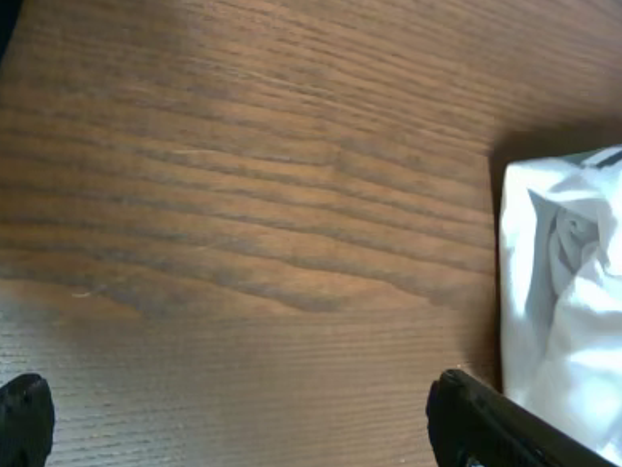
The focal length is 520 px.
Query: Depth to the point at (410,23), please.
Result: From the viewpoint of this photo, the point at (410,23) is 281 mm away.
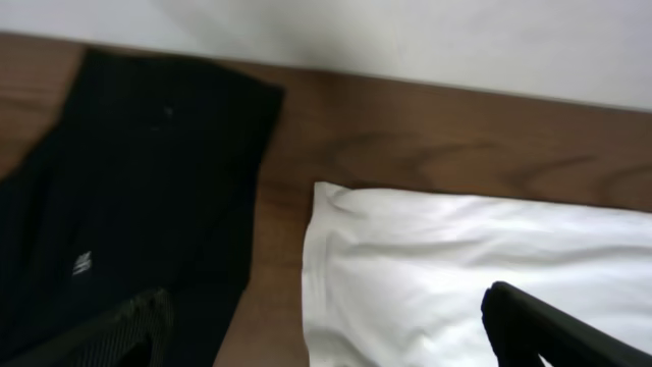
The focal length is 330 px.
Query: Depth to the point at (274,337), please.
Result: From the viewpoint of this photo, the point at (274,337) is 274 mm away.
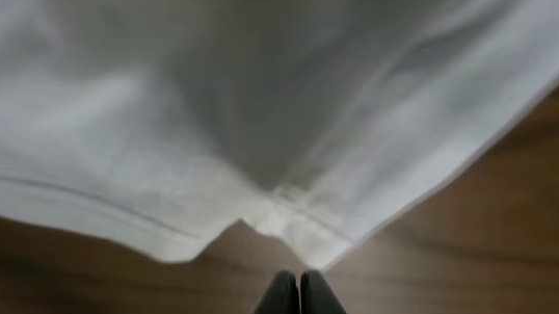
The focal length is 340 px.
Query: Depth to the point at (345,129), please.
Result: From the viewpoint of this photo, the point at (345,129) is 118 mm away.
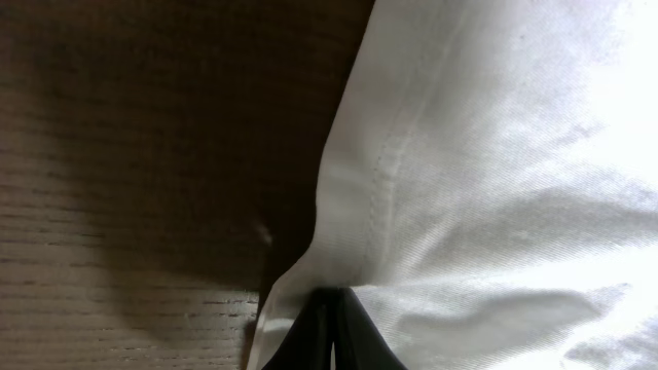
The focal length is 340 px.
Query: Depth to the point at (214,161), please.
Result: From the viewpoint of this photo, the point at (214,161) is 73 mm away.
